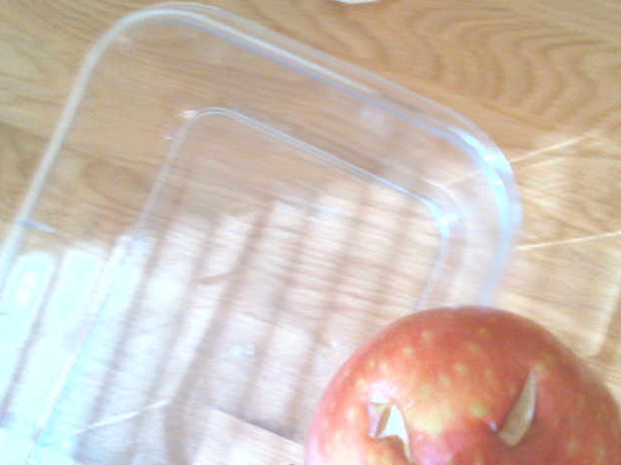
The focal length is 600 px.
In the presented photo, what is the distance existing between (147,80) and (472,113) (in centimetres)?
17.2

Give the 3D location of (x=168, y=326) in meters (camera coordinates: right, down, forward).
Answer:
(-0.073, 0.049, 0.312)

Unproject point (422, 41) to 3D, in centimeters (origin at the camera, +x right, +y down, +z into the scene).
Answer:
(5.8, -9.9, 31.0)

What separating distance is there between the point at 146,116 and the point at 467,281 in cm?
18.9

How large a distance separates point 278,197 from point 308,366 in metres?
0.088

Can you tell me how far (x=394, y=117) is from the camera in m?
0.311

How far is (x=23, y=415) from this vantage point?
12.33 inches

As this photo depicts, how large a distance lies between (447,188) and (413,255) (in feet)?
0.127

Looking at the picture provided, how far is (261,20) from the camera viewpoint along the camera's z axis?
0.317m

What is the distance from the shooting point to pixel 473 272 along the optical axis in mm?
305

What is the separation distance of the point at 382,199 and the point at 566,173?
3.62 inches

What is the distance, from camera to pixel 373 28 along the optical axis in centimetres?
31.2

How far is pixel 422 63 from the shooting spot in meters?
0.310

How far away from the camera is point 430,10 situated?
311 millimetres

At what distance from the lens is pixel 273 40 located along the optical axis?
12.42 inches

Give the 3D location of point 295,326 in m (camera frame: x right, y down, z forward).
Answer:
(-0.008, 0.048, 0.308)

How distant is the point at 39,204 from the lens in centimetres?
32.1

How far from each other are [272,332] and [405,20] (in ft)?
0.575
